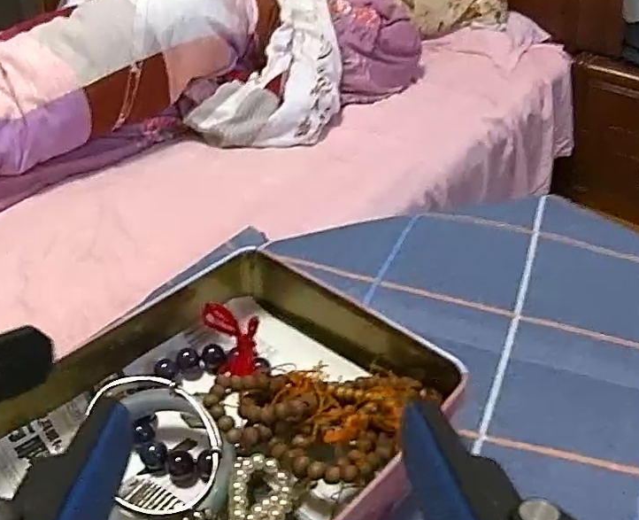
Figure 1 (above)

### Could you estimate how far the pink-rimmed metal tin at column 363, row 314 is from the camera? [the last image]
0.273 meters

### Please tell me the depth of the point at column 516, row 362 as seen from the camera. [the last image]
0.291 meters

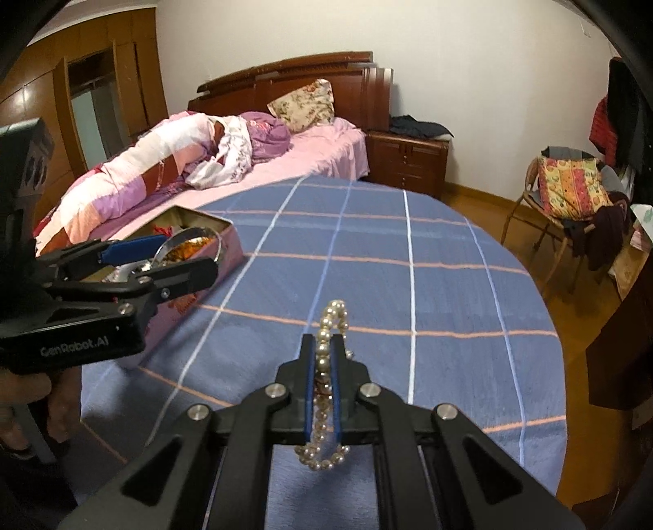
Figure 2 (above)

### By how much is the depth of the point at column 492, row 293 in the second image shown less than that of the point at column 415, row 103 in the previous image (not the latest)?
0.885 meters

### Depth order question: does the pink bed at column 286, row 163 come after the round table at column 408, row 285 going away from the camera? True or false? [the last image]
true

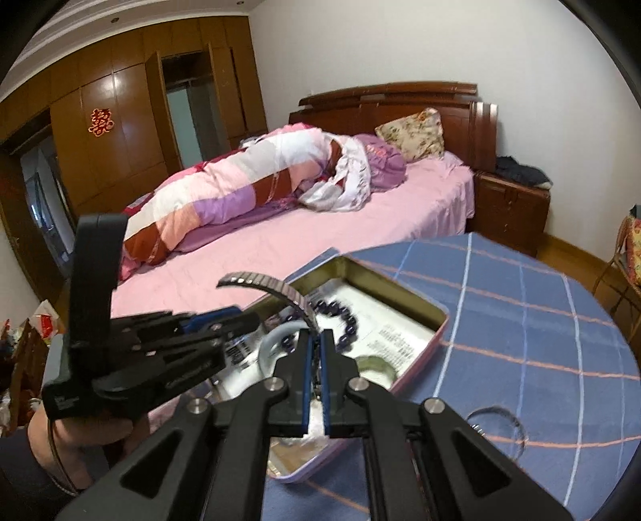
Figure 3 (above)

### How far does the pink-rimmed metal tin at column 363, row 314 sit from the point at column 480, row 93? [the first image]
1.015 meters

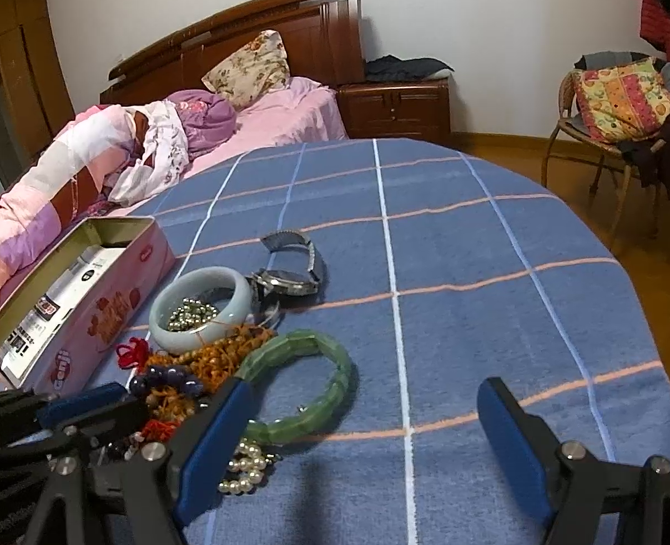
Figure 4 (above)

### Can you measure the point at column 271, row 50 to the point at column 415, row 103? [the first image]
0.318 meters

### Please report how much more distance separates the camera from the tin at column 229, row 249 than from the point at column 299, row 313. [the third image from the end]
0.041 meters

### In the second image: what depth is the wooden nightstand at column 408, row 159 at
1.376 meters

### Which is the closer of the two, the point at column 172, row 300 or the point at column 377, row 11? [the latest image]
the point at column 172, row 300

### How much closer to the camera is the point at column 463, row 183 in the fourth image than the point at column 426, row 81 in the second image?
0.949 meters

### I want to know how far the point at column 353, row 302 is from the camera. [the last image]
0.216 meters

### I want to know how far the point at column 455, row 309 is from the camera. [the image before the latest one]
0.251 meters

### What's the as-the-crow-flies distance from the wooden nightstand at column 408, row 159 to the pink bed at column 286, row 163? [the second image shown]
0.825 meters

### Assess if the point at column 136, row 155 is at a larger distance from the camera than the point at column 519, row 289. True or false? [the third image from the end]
true

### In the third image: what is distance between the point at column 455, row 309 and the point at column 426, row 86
1.822 meters

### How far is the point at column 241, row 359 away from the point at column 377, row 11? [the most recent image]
1.984 meters

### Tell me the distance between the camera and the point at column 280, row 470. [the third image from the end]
0.129 meters

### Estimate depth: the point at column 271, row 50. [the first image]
1.013 meters

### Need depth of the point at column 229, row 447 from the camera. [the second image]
0.051 meters

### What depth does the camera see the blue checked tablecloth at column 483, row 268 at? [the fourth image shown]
0.210 meters

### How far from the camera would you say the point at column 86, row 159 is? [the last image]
0.781 meters

